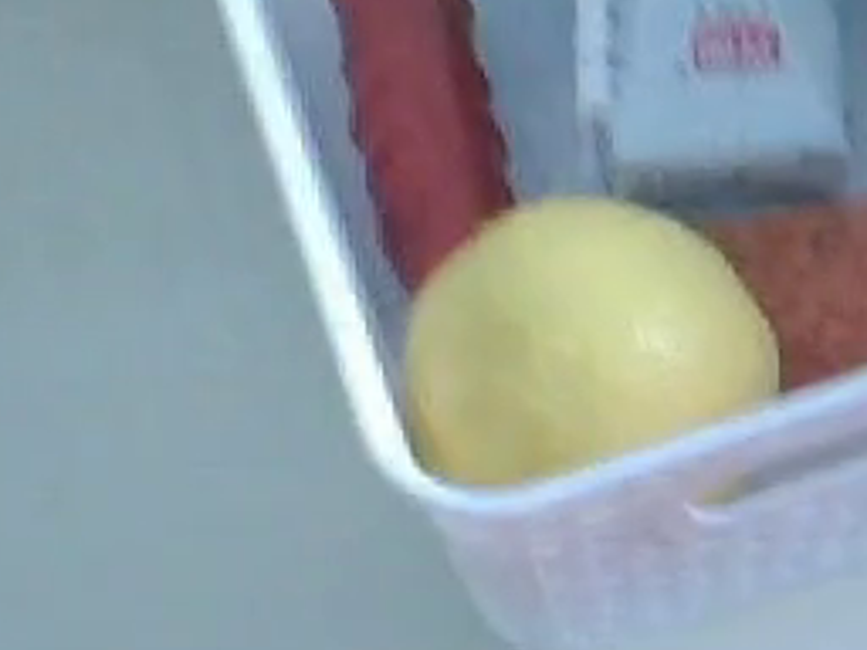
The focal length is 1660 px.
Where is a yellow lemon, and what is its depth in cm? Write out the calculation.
Position in the image: (584, 333)
Edge pixels: (410, 383), (735, 275)
Size in pixels = sqrt((735 - 410)^2 + (383 - 275)^2) = 342 px
Actual size: about 5.9 cm
Distance from the camera = focal length * actual size / size in pixels = 1660 * 5.9 / 342 = 28.6 cm
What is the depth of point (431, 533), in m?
0.334
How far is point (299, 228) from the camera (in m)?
0.258
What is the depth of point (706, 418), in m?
0.270
